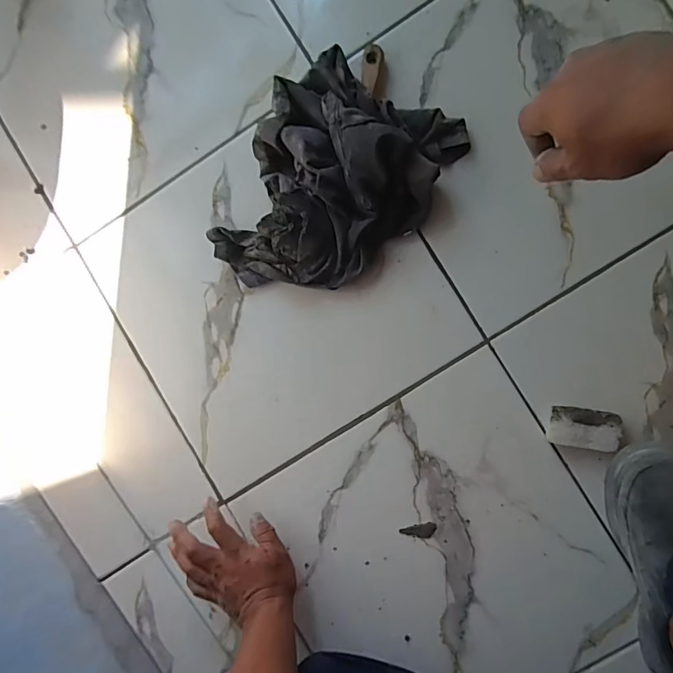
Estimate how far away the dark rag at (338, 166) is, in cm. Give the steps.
Endpoints: (366, 85), (246, 287)
Physical span ~ 28.4 cm
Span in pixels = sqrt((366 - 246)**2 + (287 - 85)**2) = 235 px
Focal length ~ 450 px
Distance = focal length * physical span / span in pixels = 450 * 28.4 / 235 = 54.4 cm
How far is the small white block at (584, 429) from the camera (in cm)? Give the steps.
Endpoints: (546, 426), (623, 438)
Physical span ~ 9.5 cm
Span in pixels = sqrt((623 - 546)**2 + (438 - 426)**2) = 78 px
Distance = focal length * physical span / span in pixels = 450 * 9.5 / 78 = 54.8 cm
